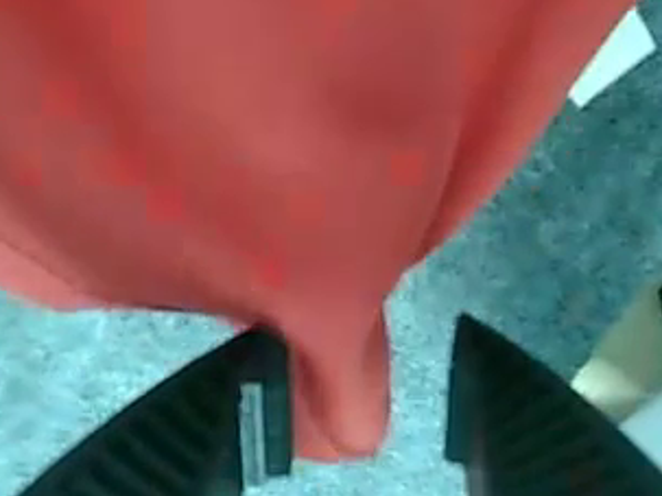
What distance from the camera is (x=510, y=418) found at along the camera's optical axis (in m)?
0.111

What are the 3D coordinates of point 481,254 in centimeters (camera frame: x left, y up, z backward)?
(-2.9, -0.1, -19.1)

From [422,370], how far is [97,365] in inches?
2.58

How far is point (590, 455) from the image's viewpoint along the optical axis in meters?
0.104

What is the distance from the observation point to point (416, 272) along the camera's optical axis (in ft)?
0.627

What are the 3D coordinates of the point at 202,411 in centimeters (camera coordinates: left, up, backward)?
(1.5, -1.9, -11.4)

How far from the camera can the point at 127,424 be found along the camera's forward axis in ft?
0.361

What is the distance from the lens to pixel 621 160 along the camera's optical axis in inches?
7.28

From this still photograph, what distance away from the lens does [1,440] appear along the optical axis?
7.75 inches

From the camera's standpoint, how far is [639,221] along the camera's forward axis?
19.4 centimetres

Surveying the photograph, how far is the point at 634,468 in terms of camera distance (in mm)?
101

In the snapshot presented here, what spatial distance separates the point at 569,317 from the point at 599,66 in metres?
0.057

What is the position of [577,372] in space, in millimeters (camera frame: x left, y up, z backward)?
(-53, -27, -215)

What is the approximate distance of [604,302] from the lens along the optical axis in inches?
8.05
